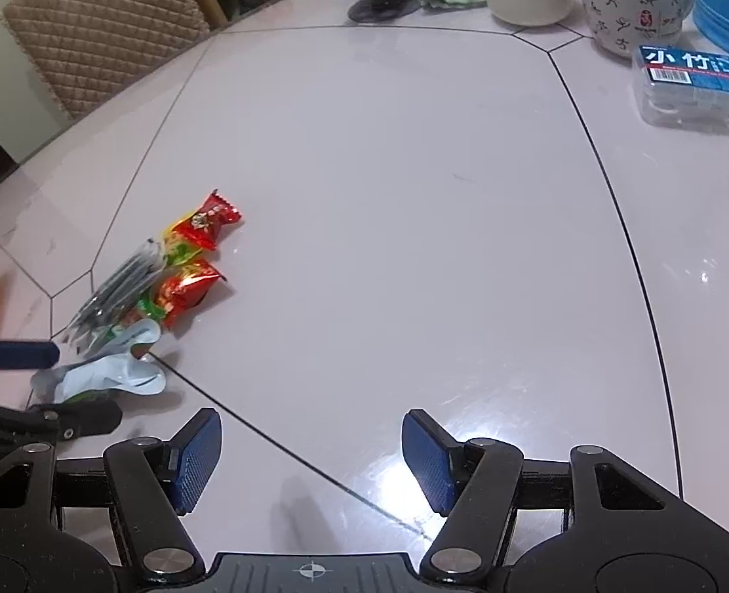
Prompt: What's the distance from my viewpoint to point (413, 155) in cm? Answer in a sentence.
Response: It's 30.7 cm away.

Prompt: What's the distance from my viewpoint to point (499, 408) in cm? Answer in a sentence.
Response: It's 20.3 cm away.

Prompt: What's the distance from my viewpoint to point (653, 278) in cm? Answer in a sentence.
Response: It's 21.3 cm away.

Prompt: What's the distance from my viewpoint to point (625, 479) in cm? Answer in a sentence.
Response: It's 7.6 cm away.

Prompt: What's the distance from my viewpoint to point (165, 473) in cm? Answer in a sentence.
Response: It's 8.7 cm away.

